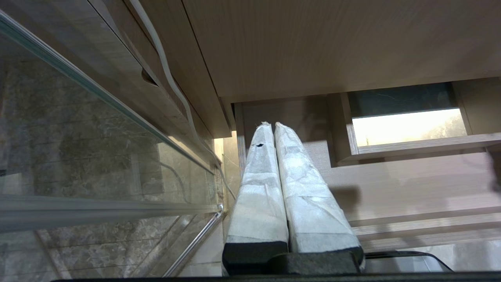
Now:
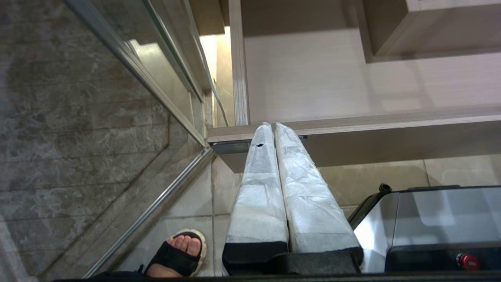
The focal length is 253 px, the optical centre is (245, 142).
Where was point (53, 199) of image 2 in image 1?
[103, 253]
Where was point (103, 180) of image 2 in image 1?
[141, 237]
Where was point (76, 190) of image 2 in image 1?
[120, 245]
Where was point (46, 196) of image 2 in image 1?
[98, 250]
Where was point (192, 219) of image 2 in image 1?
[209, 265]
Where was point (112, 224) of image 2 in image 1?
[151, 271]
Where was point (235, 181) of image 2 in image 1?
hidden
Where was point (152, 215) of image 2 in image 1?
[180, 264]
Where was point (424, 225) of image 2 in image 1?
out of view
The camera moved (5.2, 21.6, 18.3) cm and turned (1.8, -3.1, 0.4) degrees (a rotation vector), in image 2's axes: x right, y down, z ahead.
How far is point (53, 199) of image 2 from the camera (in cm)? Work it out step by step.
In image 1: (103, 253)
Lens distortion: small
Without the rotation = (103, 253) rotated by (-1.8, 3.1, -0.4) degrees = (119, 260)
Parallax in x = 119 - 53 = 66 px
Pixels from centre = 119 - 245 = -126 px
Depth = (focal length × move right - pixels from centre × move ahead) / parallax = (253 × 5.2 - (-126) × 18.3) / 66 = (1315.6 - (-2305.8)) / 66 = 3621.4 / 66 = 54.9 cm
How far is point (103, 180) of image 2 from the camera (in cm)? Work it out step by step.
In image 1: (141, 237)
Lens distortion: small
Without the rotation = (141, 237) rotated by (-1.8, 3.1, -0.4) degrees = (156, 245)
Parallax in y = 245 - 180 = 65 px
Pixels from centre = 245 - 142 = 103 px
Depth = (focal length × move down - pixels from centre × move ahead) / parallax = (253 × 21.6 - 103 × 18.3) / 65 = (5464.8 - 1884.9) / 65 = 3579.9 / 65 = 55.1 cm
